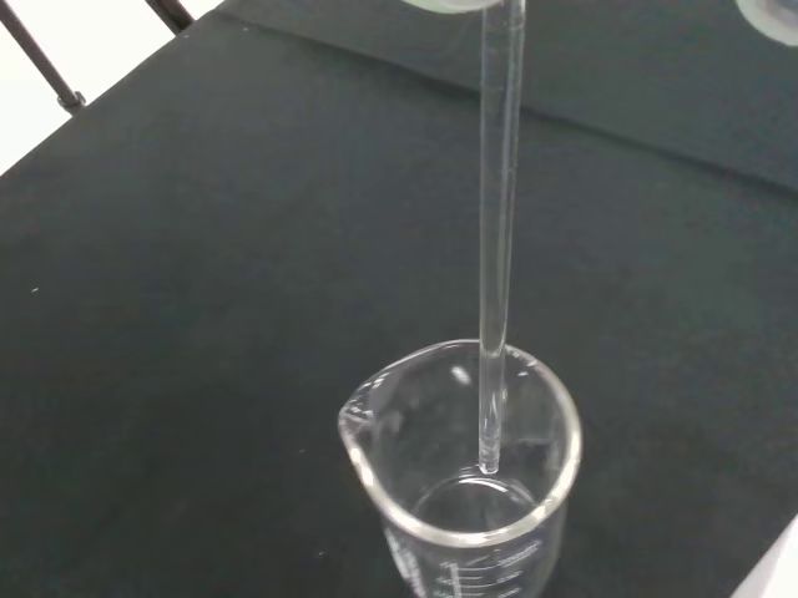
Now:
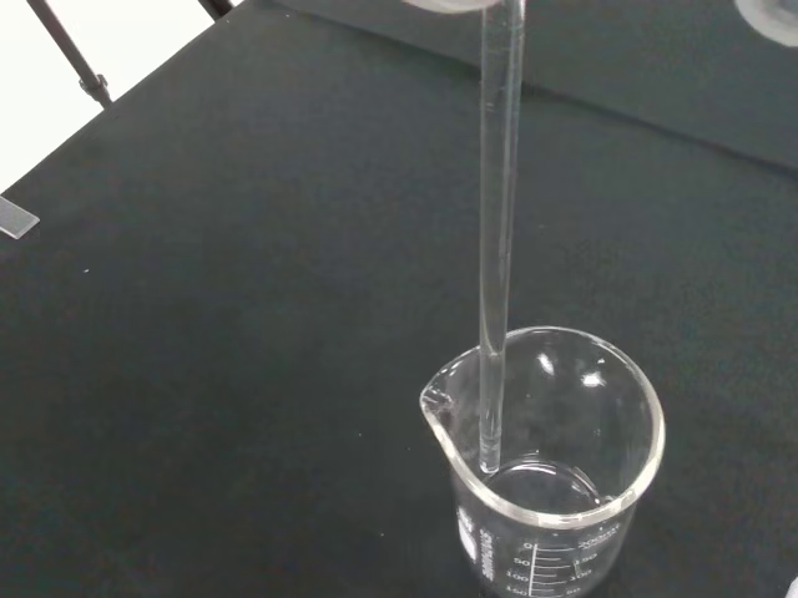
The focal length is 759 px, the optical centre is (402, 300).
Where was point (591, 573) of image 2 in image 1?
[522, 590]
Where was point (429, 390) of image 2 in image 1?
[350, 407]
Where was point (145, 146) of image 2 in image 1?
[98, 163]
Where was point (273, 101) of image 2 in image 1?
[228, 116]
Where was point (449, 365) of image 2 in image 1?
[373, 378]
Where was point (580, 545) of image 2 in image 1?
[500, 562]
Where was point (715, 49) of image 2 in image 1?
[668, 54]
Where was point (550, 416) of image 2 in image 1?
[482, 431]
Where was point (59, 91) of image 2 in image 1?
[36, 109]
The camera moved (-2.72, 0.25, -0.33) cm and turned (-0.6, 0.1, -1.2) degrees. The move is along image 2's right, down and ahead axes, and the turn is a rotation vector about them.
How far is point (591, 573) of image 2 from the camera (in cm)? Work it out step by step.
Same point in image 1: (522, 590)
Lens distortion: small
Corrected for the turn = (522, 590) rotated by (0.6, -0.1, 1.2) degrees = (514, 583)
Shift in x = 514 - 591 = -77 px
Pixels from centre = 514 - 402 = 112 px
Depth = (focal length * move right - pixels from centre * move ahead) / shift = (759 * (-2.72) - 112 * (-0.33)) / (-77) = (-2064.48 - (-36.96)) / (-77) = -2027.52 / (-77) = 26.3 cm
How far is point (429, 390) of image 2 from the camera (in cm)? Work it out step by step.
Same point in image 1: (350, 407)
Lens distortion: small
Corrected for the turn = (350, 407) rotated by (0.6, -0.1, 1.2) degrees = (347, 398)
Shift in x = 347 - 429 = -82 px
Pixels from centre = 347 - 402 = -55 px
Depth = (focal length * move right - pixels from centre * move ahead) / shift = (759 * (-2.72) - (-55) * (-0.33)) / (-82) = (-2064.48 - 18.15) / (-82) = -2082.63 / (-82) = 25.4 cm
